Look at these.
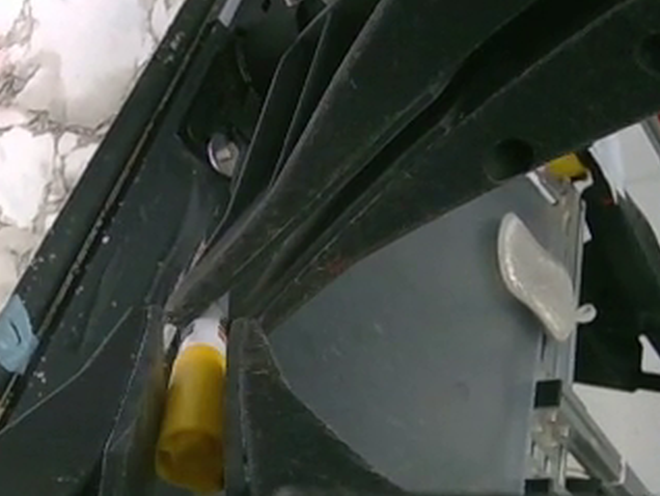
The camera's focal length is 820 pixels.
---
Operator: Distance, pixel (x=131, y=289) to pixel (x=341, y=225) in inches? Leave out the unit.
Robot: 12.3
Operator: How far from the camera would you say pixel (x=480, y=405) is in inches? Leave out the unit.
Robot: 29.6
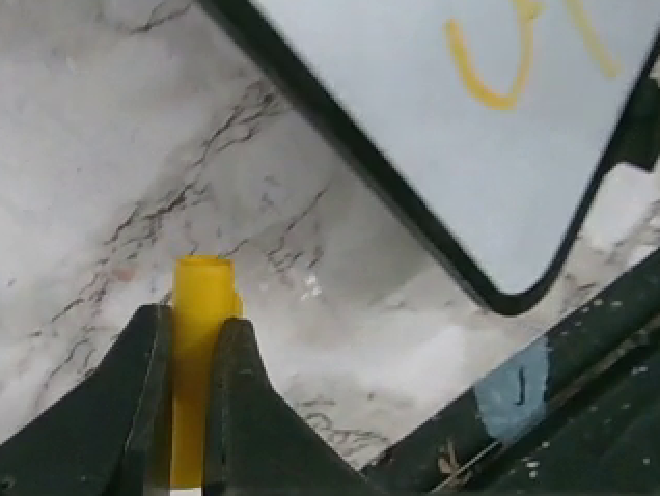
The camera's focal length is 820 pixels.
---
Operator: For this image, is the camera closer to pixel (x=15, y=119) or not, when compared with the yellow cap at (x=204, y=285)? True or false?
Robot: False
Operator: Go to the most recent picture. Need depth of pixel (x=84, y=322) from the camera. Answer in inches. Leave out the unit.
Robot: 8.7
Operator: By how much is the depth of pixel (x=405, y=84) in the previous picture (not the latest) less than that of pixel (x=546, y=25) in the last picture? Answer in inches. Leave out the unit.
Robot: 2.0
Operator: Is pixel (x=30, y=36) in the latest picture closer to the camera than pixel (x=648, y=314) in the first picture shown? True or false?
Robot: True
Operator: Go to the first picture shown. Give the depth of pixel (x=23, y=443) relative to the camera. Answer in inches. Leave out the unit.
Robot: 3.3
